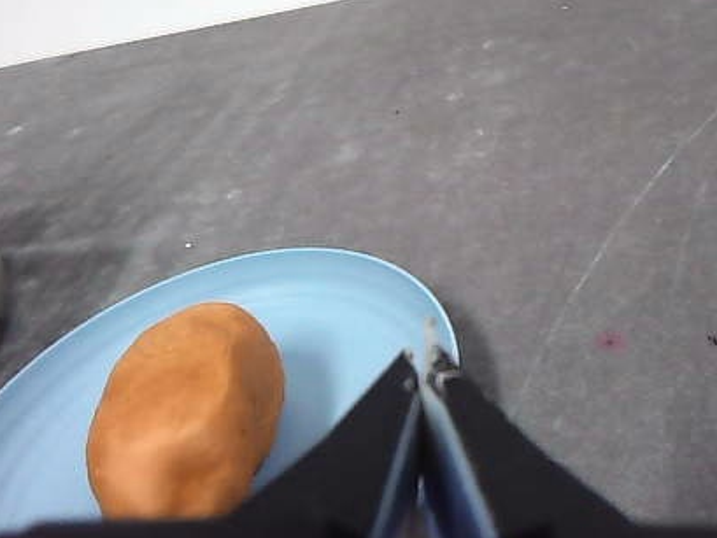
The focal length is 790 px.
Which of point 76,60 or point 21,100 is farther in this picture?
point 76,60

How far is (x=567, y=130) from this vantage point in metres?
0.44

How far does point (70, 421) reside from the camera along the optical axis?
34.5cm

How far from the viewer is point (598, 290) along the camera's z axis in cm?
32.5

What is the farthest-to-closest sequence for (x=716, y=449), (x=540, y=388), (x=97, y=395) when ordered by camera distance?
(x=97, y=395)
(x=540, y=388)
(x=716, y=449)

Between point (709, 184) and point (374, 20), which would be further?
point (374, 20)

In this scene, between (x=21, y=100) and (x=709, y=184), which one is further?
(x=21, y=100)

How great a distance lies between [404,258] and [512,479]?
299 millimetres

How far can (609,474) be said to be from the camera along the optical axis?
0.838 feet

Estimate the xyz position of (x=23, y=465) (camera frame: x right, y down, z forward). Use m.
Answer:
(-0.130, 0.076, 0.329)

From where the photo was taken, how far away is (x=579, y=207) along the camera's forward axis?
0.38m

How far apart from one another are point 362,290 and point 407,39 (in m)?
0.34

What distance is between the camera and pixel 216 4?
820 mm

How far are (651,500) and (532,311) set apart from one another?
10.1 centimetres

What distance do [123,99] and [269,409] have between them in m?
0.49

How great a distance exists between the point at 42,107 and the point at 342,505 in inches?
29.20

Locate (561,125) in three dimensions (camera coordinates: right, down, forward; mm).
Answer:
(117, -83, 444)

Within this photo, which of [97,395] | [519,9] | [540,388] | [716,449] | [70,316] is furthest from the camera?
[519,9]

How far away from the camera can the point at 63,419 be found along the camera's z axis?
346 millimetres

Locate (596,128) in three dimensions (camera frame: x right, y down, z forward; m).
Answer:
(0.134, -0.079, 0.431)

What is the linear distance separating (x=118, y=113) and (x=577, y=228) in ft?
1.48

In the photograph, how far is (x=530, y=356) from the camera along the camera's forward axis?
0.31 m

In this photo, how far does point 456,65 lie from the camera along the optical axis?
0.56 metres
